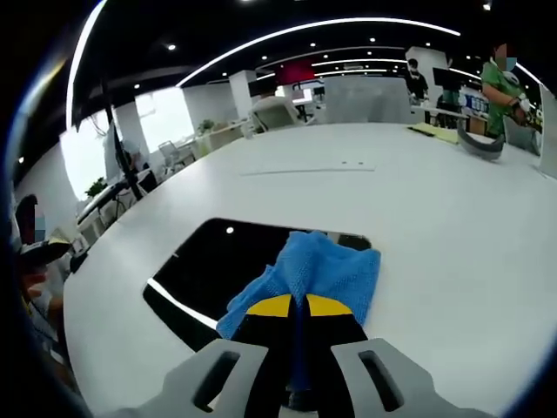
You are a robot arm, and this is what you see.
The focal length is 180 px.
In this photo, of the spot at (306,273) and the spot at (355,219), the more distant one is the spot at (355,219).
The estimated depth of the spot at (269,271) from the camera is 134 mm.
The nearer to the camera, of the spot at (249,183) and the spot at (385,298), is the spot at (385,298).
